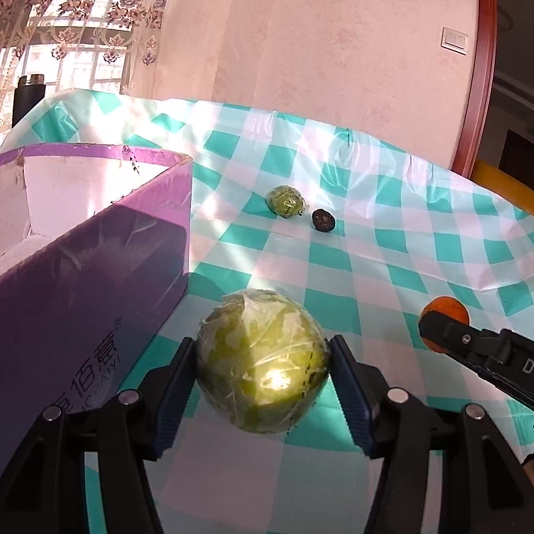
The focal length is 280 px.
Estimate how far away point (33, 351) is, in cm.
6.9
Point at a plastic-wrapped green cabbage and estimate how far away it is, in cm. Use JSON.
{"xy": [261, 372], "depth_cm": 9.1}
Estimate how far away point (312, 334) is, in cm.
10.4
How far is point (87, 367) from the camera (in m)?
0.110
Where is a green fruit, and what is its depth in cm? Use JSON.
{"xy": [284, 199], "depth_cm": 43.8}
